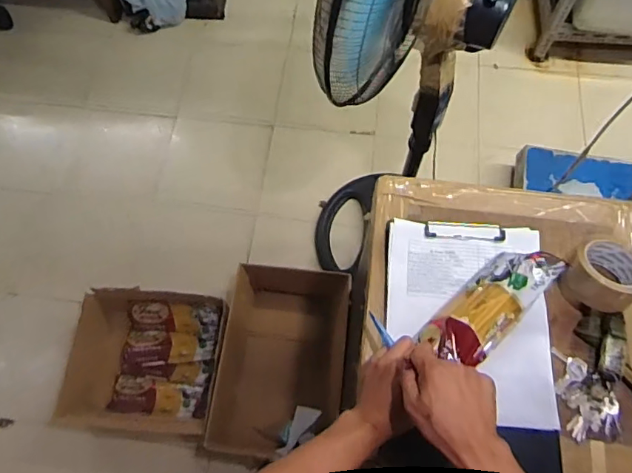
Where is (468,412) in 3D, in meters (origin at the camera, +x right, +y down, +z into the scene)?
(0.153, 0.178, 0.497)

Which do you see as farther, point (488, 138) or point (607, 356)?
point (488, 138)

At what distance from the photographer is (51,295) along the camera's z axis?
6.120 ft

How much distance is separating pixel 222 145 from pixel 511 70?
4.192ft

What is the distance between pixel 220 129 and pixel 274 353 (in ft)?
3.263

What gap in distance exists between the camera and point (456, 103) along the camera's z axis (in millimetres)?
1967

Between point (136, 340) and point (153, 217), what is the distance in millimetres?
583

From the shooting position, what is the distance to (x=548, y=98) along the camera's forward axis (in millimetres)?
2146

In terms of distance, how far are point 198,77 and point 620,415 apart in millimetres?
2030

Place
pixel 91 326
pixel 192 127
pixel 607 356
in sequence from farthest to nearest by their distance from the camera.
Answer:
pixel 192 127 > pixel 91 326 > pixel 607 356

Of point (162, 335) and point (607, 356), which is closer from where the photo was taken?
point (607, 356)

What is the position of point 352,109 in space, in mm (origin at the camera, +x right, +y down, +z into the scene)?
(145, -505, 1964)

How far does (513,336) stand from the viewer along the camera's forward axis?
68.4 cm

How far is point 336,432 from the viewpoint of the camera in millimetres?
575

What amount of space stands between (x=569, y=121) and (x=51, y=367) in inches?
91.44

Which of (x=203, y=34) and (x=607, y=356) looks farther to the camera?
(x=203, y=34)

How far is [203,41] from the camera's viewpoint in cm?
225.4

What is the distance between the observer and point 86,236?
1.921 m

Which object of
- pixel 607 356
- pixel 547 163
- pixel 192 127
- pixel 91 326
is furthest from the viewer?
pixel 192 127

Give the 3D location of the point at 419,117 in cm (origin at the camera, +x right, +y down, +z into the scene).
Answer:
(23.6, -27.0, 112.5)

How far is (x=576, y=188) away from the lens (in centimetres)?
169.8

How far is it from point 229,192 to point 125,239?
0.454 meters

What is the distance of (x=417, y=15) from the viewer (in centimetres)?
79.6
